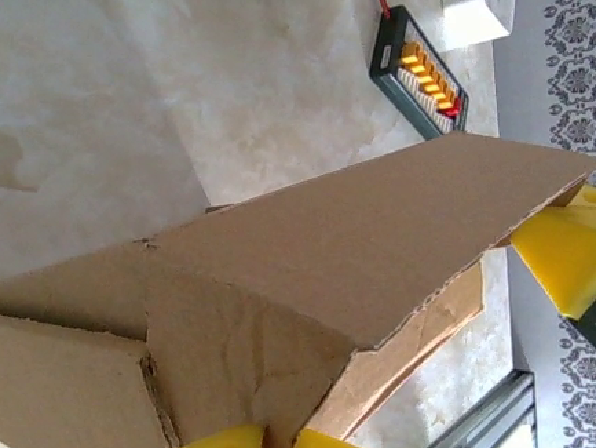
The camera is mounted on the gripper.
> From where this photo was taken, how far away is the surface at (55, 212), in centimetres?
24 cm from the camera.
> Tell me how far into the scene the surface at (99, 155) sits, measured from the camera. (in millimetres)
Looks like 258 mm.
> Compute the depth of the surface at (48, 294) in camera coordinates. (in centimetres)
13 cm, roughly.
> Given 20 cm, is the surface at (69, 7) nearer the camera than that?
No.
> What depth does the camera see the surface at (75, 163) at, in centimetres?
Estimated at 25 cm.
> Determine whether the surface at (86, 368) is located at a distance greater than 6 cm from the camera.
Yes.
